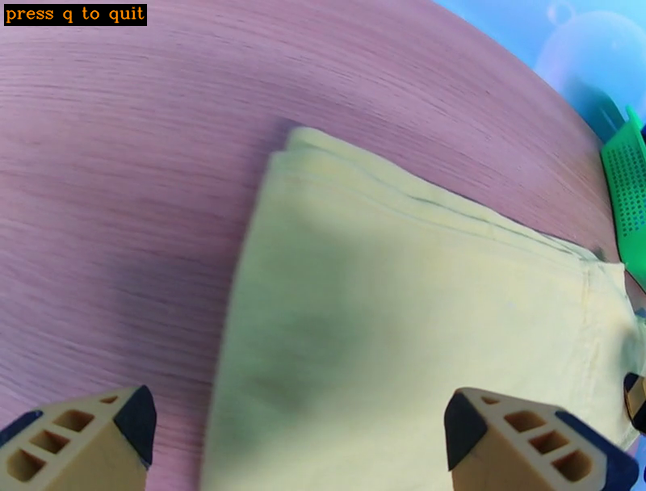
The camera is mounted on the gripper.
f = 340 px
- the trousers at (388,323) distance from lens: 15 centimeters
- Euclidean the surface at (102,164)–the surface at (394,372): 17 centimeters
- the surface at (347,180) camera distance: 17 centimeters
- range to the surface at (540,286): 19 centimeters
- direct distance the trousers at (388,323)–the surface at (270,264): 6 centimeters
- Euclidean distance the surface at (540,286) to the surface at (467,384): 10 centimeters
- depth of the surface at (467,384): 16 centimeters
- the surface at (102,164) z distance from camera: 14 centimeters
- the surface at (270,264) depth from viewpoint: 15 centimeters
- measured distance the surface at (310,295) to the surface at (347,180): 6 centimeters
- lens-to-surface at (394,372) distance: 15 centimeters
